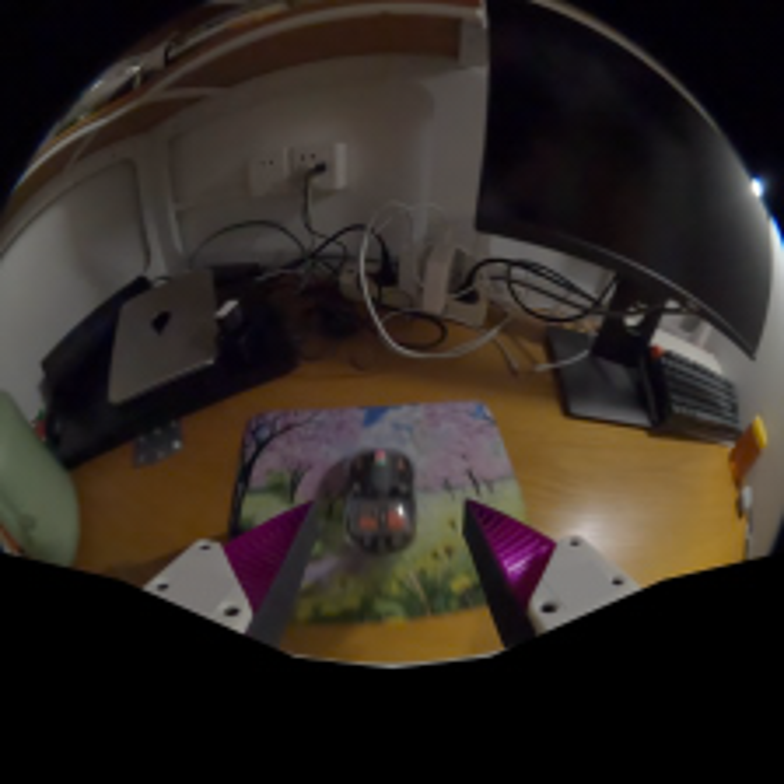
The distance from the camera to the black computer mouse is 20.7 cm.
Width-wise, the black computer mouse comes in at 4.6 cm.
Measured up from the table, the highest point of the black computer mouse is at 4.4 cm.
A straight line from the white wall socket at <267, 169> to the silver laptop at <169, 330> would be 31.9 cm long.
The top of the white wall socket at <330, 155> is 25.1 cm above the table.
